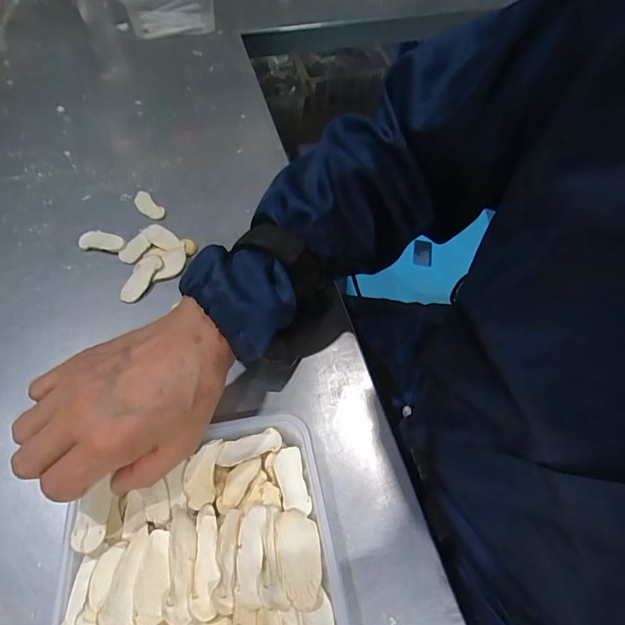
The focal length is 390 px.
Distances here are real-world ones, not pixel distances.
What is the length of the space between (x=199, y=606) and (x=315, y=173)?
281 millimetres

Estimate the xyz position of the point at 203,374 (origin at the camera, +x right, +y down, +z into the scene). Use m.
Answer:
(-0.065, 0.036, 0.228)

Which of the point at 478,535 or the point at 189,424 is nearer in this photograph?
the point at 189,424

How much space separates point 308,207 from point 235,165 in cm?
26.9

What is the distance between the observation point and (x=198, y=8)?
0.67 metres

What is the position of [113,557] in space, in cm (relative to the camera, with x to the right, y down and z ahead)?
(-11.9, 14.5, 23.3)

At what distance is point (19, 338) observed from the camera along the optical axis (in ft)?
1.08

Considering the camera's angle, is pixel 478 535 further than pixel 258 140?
No

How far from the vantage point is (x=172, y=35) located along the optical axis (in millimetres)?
673

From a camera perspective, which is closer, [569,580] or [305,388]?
[569,580]

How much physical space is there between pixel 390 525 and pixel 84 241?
37.5 centimetres

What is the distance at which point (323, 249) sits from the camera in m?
0.27

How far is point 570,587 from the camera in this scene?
7.59 inches

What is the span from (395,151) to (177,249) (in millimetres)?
231

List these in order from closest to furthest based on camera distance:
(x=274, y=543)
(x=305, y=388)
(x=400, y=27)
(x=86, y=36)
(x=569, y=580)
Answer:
1. (x=569, y=580)
2. (x=274, y=543)
3. (x=305, y=388)
4. (x=86, y=36)
5. (x=400, y=27)

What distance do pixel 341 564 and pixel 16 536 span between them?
0.704ft

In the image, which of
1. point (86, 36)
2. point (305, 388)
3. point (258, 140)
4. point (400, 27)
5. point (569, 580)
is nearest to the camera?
point (569, 580)

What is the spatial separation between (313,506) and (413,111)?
269mm

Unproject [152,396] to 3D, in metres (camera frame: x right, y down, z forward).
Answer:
(-0.088, 0.046, 0.212)

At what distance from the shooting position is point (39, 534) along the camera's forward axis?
257 millimetres

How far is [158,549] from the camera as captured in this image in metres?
0.24

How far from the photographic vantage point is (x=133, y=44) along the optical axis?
2.111 ft

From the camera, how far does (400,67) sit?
264 mm
